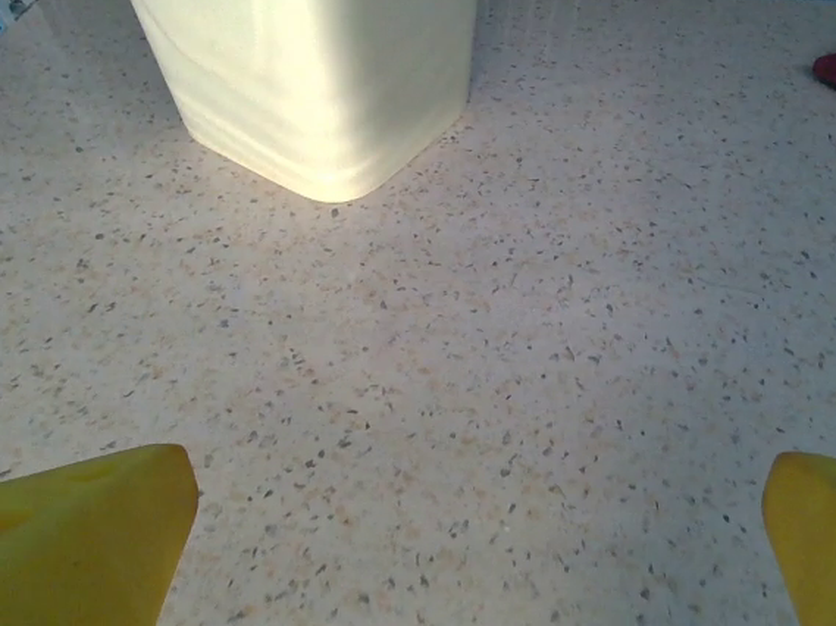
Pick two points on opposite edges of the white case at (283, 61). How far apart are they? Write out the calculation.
True span: about 14.2 cm
Edges: (159, 61), (469, 61)
Span in the image = 469 - 159 = 310 px
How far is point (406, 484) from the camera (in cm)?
18.0
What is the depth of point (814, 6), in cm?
42.5
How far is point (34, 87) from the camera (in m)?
0.312
